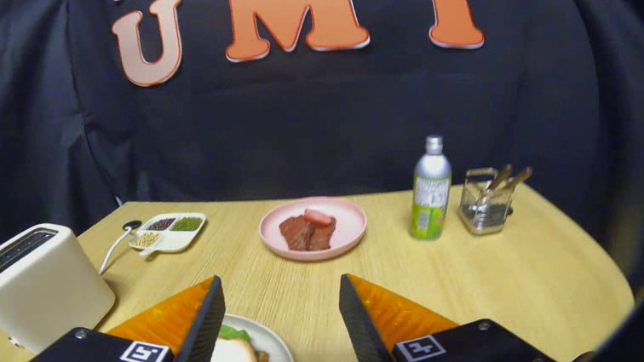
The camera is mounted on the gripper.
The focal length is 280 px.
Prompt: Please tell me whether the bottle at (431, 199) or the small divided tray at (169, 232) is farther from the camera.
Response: The small divided tray

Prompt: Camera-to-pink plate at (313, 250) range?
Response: Around 18.4 inches

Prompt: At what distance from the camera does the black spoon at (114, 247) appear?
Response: Around 18.7 inches

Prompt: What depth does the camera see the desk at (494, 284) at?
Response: Around 13.4 inches

